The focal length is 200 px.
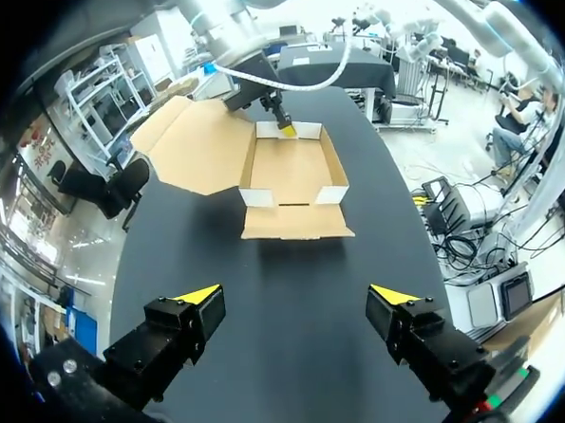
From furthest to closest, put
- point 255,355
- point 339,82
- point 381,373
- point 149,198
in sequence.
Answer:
point 339,82 → point 149,198 → point 255,355 → point 381,373

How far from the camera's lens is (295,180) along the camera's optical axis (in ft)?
1.107

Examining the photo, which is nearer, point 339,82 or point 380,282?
point 380,282

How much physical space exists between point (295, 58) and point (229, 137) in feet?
4.120

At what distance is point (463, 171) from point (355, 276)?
1.753 m

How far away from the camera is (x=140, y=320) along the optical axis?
0.967 ft

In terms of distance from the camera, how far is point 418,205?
1.038 metres

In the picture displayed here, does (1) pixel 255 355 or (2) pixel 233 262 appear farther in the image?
(2) pixel 233 262

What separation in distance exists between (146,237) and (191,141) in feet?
1.022

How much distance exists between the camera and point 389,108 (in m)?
1.368

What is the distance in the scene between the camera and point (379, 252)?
0.942 feet

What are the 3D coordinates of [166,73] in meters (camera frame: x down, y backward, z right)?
(-2.710, -2.709, -2.301)

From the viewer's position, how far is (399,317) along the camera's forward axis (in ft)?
0.220

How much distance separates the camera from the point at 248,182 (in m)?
0.311

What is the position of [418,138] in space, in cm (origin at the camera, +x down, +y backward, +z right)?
(-69.6, -145.5, 124.2)

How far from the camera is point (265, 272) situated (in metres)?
0.310

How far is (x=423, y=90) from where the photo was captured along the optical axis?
1391 mm

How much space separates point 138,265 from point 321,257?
16.49 inches

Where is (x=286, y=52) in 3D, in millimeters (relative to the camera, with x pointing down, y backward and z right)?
(-1366, -1312, 6)

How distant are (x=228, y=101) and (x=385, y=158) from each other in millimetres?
351

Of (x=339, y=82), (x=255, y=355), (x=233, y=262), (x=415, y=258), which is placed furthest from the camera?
(x=339, y=82)

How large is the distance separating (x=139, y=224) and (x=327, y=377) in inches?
22.10

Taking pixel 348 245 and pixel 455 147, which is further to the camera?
pixel 455 147
